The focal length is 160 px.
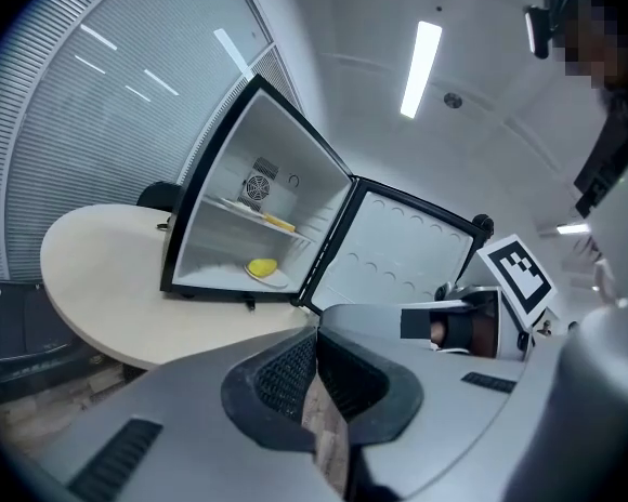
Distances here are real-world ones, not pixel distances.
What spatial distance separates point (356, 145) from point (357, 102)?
936 millimetres

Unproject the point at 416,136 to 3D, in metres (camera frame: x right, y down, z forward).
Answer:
(1.952, -2.162, 2.413)

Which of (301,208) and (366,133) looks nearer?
(301,208)

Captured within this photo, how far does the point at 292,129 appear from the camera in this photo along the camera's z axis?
31.7 centimetres

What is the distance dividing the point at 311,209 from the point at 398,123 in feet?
11.202

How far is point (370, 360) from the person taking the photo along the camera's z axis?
65 millimetres

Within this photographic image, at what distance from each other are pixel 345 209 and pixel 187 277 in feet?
1.486

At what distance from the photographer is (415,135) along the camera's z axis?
2.415m

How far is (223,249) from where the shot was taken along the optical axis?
1.674 feet

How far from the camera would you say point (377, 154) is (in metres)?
2.832

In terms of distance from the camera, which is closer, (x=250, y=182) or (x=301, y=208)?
(x=250, y=182)

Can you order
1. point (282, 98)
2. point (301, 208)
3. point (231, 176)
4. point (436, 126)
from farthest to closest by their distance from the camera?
point (436, 126) > point (301, 208) > point (231, 176) > point (282, 98)

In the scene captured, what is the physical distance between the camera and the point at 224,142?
23.0cm

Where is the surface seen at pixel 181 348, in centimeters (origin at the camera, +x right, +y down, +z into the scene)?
(-21.3, 16.0, 19.9)

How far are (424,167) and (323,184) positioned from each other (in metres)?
3.160

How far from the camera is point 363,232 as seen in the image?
18.38 inches

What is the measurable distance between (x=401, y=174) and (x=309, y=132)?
3206 mm

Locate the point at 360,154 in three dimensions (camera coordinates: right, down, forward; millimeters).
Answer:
(938, -1968, 2954)

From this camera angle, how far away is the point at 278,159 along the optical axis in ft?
1.655

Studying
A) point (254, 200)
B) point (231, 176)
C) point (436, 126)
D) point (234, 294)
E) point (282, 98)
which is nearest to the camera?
point (282, 98)

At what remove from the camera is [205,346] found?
232mm

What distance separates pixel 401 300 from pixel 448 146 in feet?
11.648
